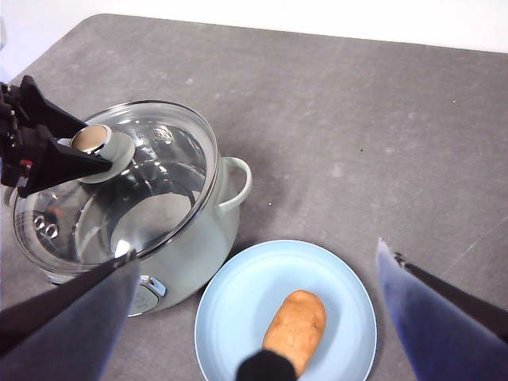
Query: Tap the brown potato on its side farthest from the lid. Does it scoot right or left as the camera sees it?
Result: left
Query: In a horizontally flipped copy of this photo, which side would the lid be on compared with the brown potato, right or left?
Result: right
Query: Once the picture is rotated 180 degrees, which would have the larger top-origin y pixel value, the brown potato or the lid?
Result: the lid
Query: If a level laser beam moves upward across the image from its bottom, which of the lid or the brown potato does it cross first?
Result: the brown potato
